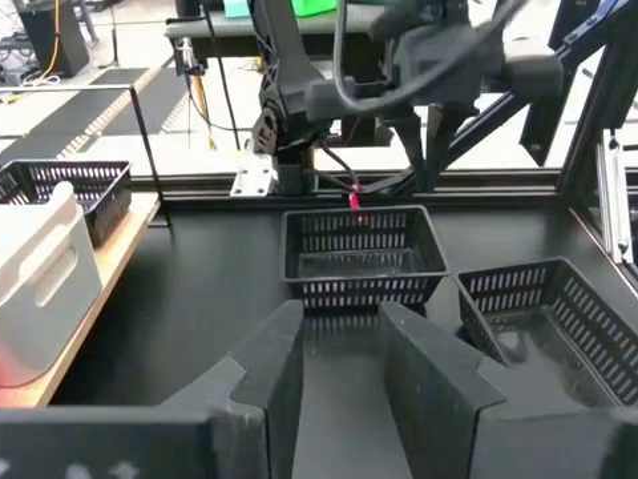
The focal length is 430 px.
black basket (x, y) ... x=359, y=253
